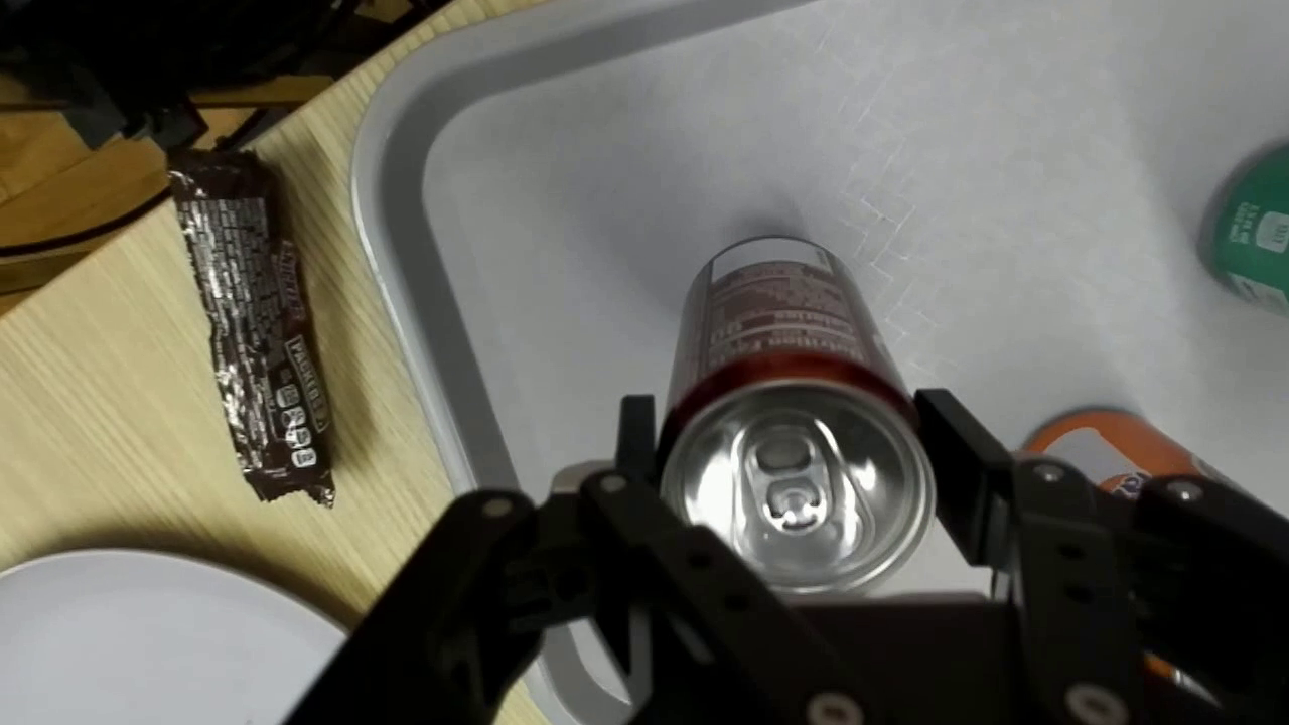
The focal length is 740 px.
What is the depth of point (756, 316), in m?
0.164
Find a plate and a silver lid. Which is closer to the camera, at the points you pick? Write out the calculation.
Plate: pixel (149, 637), depth ≈ 33.5 cm
Silver lid: pixel (799, 466), depth ≈ 14.4 cm
Comparison: 14.4 < 33.5
Closer: silver lid
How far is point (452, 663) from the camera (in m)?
0.090
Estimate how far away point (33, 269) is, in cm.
44.2
